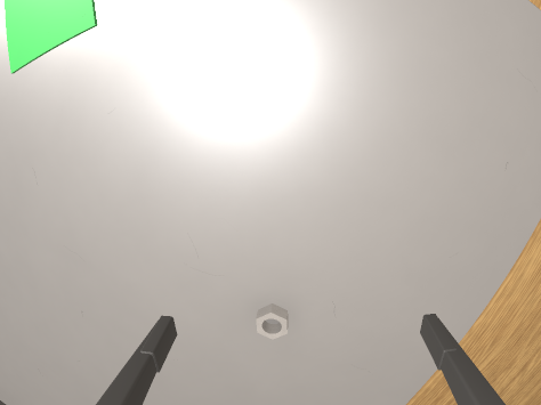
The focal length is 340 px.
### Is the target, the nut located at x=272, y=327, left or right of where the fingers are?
Going by the photo, left.

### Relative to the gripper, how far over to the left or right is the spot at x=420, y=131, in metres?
It's 0.089 metres right.

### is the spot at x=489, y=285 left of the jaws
No

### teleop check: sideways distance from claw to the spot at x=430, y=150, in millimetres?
For the spot at x=430, y=150: 98 millimetres right.

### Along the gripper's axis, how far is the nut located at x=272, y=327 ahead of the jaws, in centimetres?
About 12.5 centimetres, forward only.

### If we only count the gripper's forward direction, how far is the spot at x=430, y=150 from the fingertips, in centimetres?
12.3 centimetres forward.

